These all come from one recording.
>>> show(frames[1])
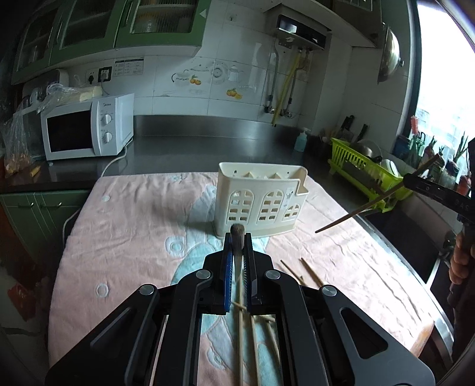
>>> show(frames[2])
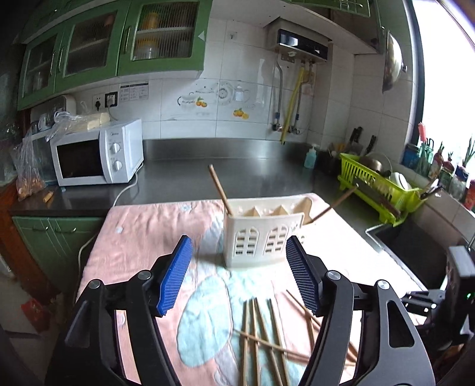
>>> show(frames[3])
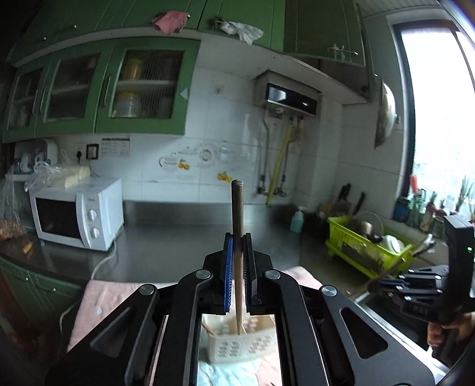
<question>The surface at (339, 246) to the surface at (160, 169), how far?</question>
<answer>around 0.994 m</answer>
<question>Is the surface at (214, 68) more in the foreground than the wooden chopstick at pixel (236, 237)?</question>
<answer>no</answer>
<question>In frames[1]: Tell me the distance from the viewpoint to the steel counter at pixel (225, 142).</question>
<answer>around 0.989 m</answer>
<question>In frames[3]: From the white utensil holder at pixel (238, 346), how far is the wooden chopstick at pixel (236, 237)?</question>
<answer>around 0.280 m</answer>
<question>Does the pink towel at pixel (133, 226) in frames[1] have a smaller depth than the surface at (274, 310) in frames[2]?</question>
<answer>no</answer>
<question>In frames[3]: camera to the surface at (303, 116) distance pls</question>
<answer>around 0.996 m</answer>
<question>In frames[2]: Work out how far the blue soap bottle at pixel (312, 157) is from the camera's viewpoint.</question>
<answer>around 1.092 m</answer>
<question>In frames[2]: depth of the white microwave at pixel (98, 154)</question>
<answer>around 0.581 m</answer>
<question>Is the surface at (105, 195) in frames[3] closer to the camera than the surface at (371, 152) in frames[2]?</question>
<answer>yes</answer>
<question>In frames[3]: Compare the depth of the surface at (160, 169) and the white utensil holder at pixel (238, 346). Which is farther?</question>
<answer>the surface at (160, 169)</answer>
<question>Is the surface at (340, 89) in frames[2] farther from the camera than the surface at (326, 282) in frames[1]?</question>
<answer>yes</answer>
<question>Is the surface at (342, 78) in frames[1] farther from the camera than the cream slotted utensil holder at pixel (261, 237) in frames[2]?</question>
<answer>yes</answer>
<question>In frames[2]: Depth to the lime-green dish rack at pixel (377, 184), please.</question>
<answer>around 0.634 m</answer>
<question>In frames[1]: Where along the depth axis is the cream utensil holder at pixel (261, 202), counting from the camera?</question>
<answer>around 0.340 m</answer>
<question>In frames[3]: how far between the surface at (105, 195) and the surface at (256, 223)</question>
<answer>around 0.879 m</answer>
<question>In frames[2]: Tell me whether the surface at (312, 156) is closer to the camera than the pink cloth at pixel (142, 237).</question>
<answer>no</answer>
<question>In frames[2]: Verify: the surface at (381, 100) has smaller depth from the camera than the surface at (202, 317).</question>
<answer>no</answer>
